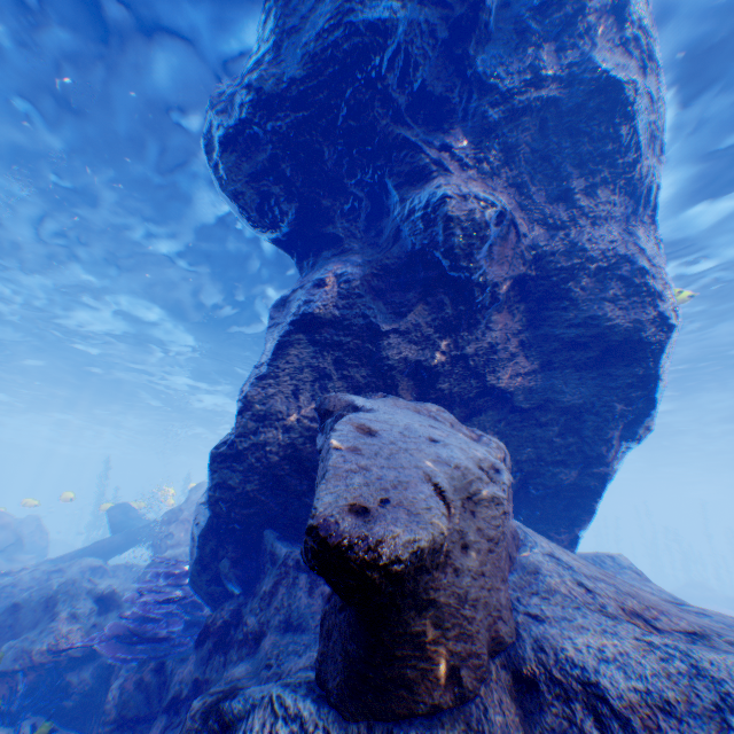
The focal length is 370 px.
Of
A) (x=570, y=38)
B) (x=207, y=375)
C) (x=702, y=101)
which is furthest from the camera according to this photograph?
(x=207, y=375)

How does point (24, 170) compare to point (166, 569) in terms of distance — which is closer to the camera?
point (166, 569)

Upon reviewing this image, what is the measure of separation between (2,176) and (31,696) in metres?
12.9

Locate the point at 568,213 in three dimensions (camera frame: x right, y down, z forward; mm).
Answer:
(2886, -2195, 5262)

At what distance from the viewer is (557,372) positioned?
557 cm

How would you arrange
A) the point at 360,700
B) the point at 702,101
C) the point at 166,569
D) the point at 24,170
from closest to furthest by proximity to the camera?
the point at 360,700 → the point at 166,569 → the point at 702,101 → the point at 24,170

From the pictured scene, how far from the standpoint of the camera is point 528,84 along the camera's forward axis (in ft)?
16.1

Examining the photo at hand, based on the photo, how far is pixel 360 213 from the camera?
226 inches

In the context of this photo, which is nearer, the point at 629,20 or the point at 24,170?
the point at 629,20

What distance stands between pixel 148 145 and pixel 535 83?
30.6 feet

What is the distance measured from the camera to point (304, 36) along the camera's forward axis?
448cm

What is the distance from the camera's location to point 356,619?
1.86m

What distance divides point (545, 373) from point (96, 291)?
18.1 metres

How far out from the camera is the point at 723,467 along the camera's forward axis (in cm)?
4325

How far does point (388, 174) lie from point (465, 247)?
1693 millimetres

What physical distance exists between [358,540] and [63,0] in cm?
1088

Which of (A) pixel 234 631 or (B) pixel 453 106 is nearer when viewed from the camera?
(A) pixel 234 631

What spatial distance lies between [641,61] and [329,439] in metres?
7.01

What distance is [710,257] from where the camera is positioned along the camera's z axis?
12.1 meters

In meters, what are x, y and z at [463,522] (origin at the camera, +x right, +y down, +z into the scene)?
(0.66, 1.06, 2.50)

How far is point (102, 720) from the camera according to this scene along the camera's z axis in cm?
491

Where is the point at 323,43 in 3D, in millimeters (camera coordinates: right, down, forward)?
(-516, -3886, 4402)

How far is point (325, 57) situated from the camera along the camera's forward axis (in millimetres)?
4473
